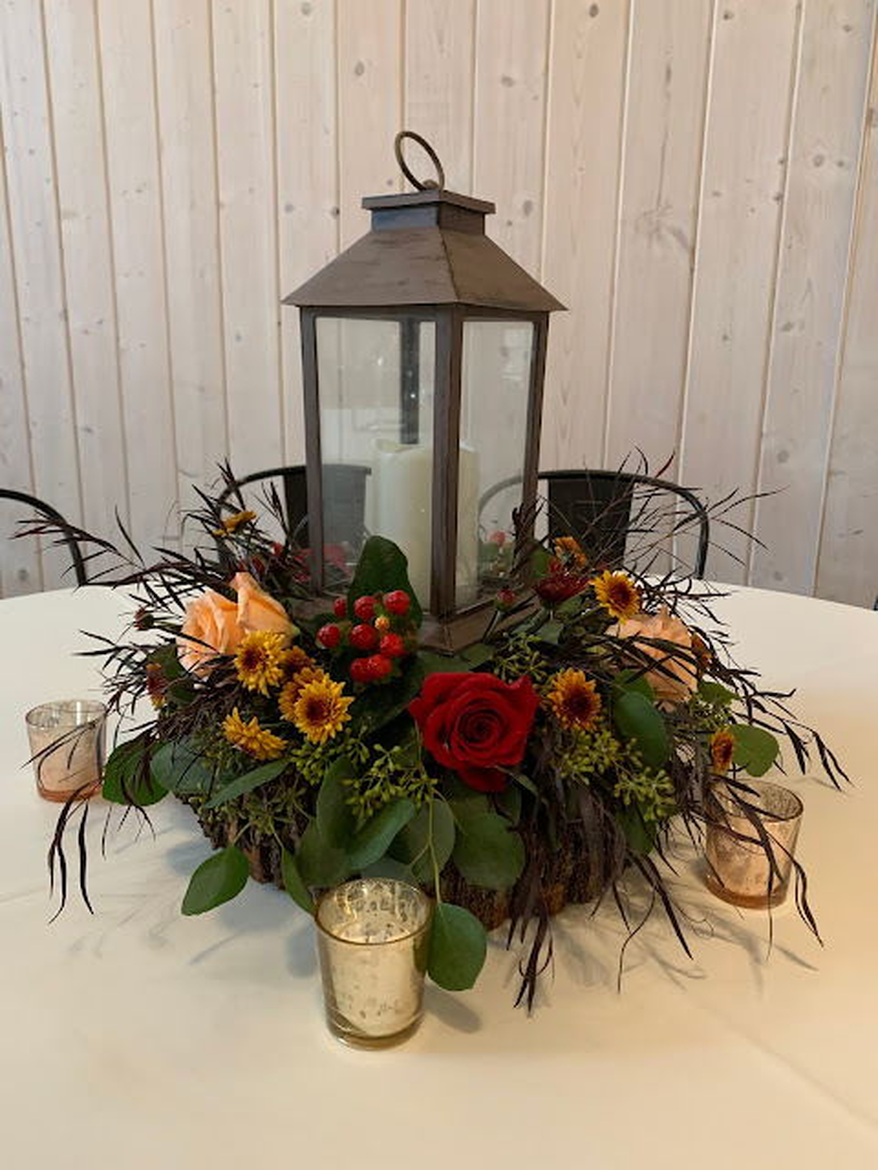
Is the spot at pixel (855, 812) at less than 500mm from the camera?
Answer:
Nope
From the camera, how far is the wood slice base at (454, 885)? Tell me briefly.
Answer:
About 875mm.
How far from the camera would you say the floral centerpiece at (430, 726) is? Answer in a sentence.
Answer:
Its depth is about 820mm.
